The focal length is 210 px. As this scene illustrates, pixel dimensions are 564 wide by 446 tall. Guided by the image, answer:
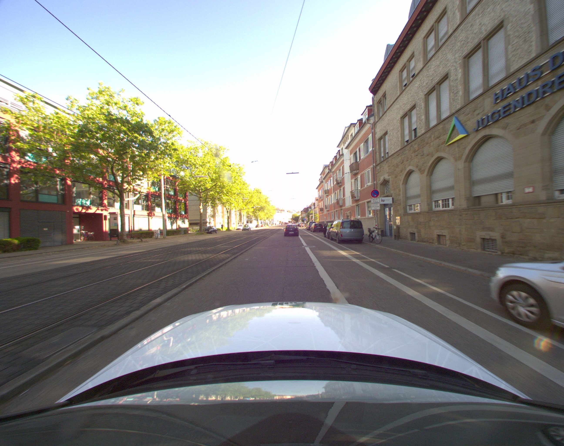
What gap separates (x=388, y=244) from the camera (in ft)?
44.1

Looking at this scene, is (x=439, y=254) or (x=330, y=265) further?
(x=439, y=254)

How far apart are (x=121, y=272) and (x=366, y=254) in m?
9.65

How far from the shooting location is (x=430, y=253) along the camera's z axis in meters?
9.37

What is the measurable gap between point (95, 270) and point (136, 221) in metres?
25.6

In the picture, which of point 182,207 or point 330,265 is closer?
point 330,265

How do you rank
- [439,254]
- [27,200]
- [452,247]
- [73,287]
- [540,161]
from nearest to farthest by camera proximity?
[73,287] < [540,161] < [439,254] < [452,247] < [27,200]

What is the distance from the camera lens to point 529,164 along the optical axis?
23.0 feet

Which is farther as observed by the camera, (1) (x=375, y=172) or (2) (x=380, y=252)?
(1) (x=375, y=172)

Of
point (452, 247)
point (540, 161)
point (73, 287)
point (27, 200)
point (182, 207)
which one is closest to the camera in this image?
point (73, 287)

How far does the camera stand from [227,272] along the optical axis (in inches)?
261

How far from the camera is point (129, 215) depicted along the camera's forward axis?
27.1 metres

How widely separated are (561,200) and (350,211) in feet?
71.9

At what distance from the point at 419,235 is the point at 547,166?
274 inches

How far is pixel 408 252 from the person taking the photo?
390 inches

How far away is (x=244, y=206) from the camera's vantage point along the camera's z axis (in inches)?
2632

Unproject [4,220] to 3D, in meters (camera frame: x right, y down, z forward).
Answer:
(-20.44, -0.10, 15.34)

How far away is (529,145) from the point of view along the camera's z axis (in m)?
7.02

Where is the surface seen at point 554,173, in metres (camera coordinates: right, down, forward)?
(8.34, -1.49, 6.57)

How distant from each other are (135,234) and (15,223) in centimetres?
1009

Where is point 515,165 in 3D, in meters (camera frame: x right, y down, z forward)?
(8.12, -1.96, 7.46)

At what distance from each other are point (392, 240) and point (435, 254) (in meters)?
6.46

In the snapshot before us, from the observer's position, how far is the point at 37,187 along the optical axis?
57.2 feet
